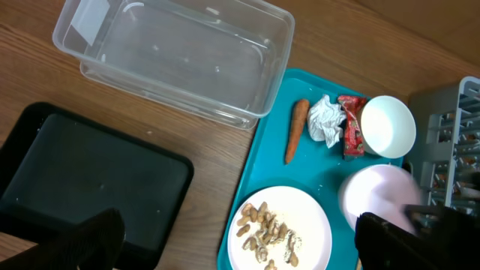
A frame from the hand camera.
In this image, the orange carrot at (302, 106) sits on the gripper's right.
The axial distance from the jaws to the orange carrot is 35.9 cm.
